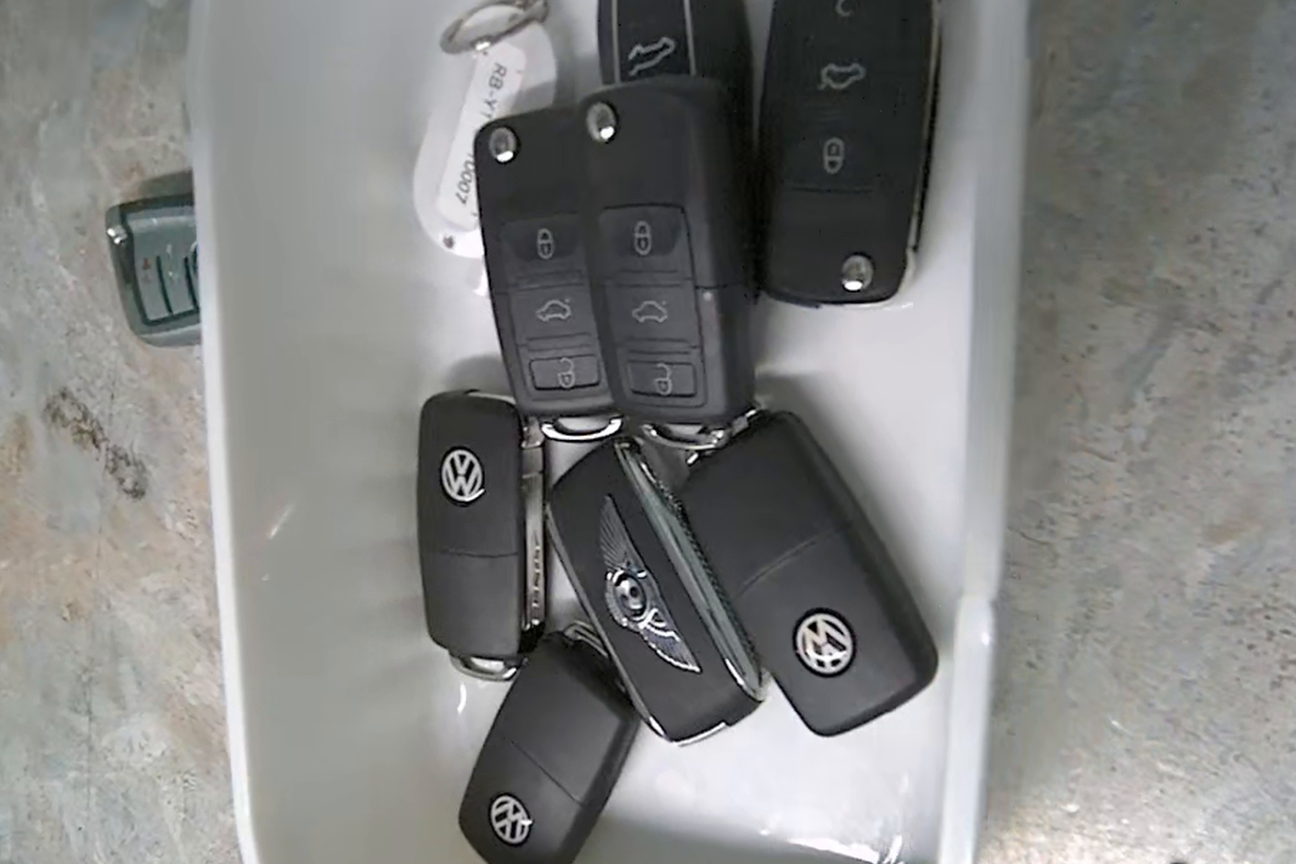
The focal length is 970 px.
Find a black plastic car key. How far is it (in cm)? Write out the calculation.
Position in the image: (476, 447)
Endpoints: (478, 392), (482, 675)
Span in the image = sqrt((482 - 478)^2 + (675 - 392)^2) = 283 px
Actual span ≈ 6.9 cm
Depth = focal length * actual span / span in the image = 970 * 6.9 / 283 = 23.7 cm
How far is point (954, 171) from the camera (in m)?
0.20
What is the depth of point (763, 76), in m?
0.21
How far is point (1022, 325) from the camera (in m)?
0.20
